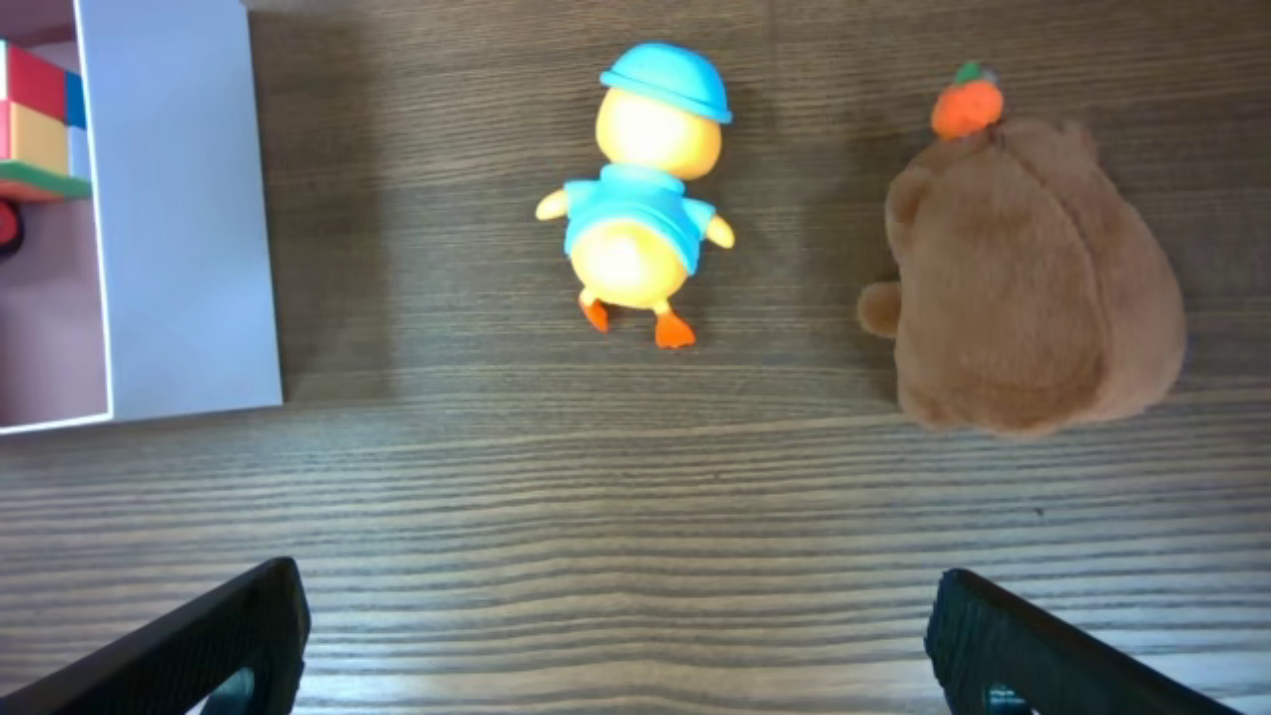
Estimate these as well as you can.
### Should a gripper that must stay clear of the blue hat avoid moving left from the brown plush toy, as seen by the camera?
Yes.

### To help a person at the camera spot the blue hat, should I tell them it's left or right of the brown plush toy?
Left.

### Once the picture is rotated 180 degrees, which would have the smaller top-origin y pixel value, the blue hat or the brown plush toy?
The brown plush toy.

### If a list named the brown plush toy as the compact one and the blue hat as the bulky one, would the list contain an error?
Yes.

